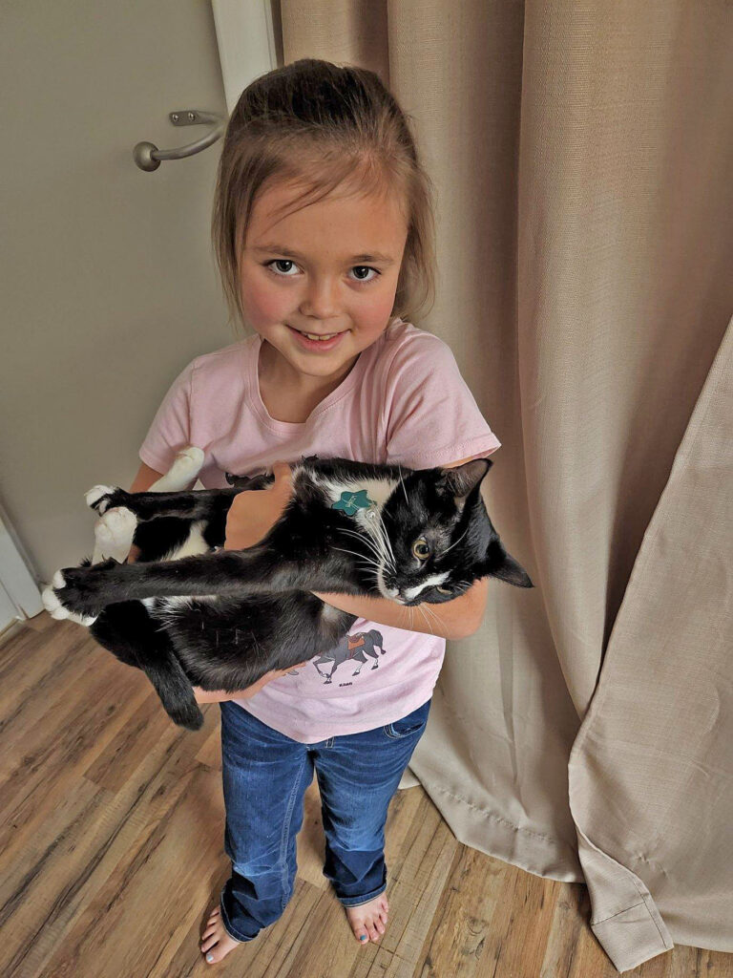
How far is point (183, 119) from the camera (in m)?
0.917
